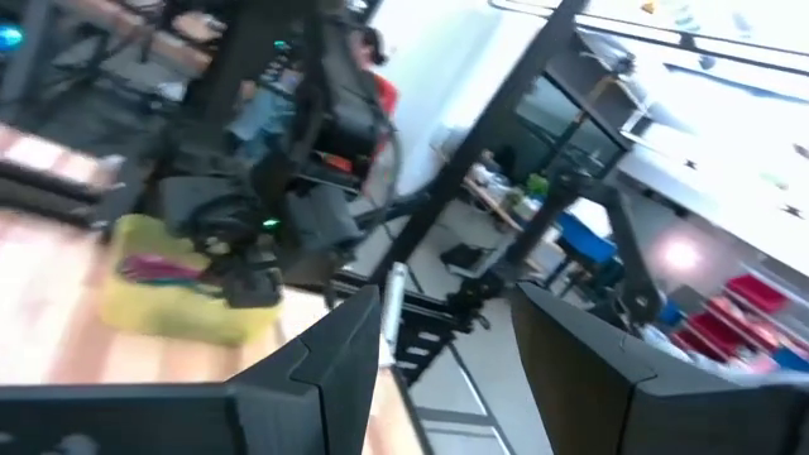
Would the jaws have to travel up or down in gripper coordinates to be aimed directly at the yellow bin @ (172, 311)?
down

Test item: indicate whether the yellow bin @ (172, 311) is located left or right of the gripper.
left

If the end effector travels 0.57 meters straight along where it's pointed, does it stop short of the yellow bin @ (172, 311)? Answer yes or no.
no

